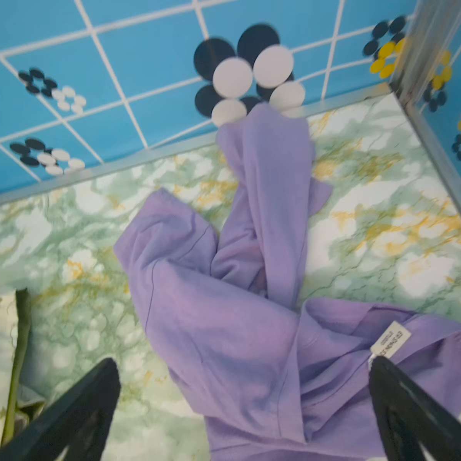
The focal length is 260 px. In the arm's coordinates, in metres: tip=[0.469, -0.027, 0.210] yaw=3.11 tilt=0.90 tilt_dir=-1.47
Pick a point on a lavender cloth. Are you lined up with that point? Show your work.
Lavender cloth: pixel (269, 368)
Where the gripper would land if lowered vertically: (265, 357)
Error right in the image ≈ 0.002 m
Error up in the image ≈ -0.008 m
Image right, in the arm's axes = (cos(yaw), sin(yaw)) = (cos(3.11), sin(3.11)) = (-1.000, 0.032)
Image up, in the arm's axes = (-sin(yaw), cos(yaw)) = (-0.032, -1.000)
Move = error right × image right + error up × image up = 0.002 × (-1.000, 0.032) + (-0.008) × (-0.032, -1.000) = (-0.002, 0.008) m
Goal = tip + move = (0.469, -0.027) + (-0.002, 0.008) = (0.467, -0.019) m
Length of the move = √((-0.002)² + 0.008²) = 0.008 m
Lined up (within 0.02 m)? 0.008 < 0.02, so yes
